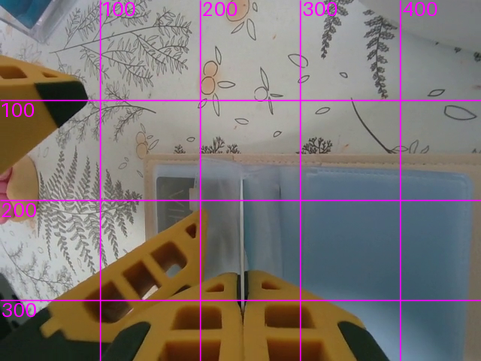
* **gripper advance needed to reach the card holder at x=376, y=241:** 0.016 metres
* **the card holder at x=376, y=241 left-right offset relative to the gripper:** 0.048 metres to the right
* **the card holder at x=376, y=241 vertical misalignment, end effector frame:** 0.006 metres up
